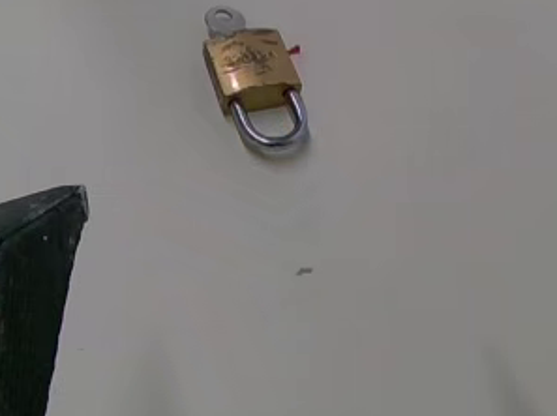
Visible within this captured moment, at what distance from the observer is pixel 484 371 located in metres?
0.171

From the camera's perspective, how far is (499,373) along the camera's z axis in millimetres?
170

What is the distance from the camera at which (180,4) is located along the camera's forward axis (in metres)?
0.235

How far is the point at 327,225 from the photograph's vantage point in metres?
0.195

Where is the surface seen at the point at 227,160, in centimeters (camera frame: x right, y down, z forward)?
(-1.4, -1.3, 20.4)

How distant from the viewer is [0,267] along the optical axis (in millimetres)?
75

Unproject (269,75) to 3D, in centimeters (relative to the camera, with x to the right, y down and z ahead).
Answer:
(-0.3, -3.8, 21.1)

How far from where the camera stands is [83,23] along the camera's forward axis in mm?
227

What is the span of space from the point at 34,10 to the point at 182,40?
48 mm

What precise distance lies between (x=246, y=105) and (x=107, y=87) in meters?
0.041

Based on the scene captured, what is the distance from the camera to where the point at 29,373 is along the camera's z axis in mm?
82

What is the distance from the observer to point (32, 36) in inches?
8.74

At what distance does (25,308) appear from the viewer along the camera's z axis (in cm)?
8.1

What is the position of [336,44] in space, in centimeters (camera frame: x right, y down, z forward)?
(1.8, -5.2, 23.2)

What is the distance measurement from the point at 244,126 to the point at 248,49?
2.6 cm

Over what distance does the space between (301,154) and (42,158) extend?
7.1cm

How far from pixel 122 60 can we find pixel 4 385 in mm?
159

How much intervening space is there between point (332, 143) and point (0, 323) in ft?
0.482
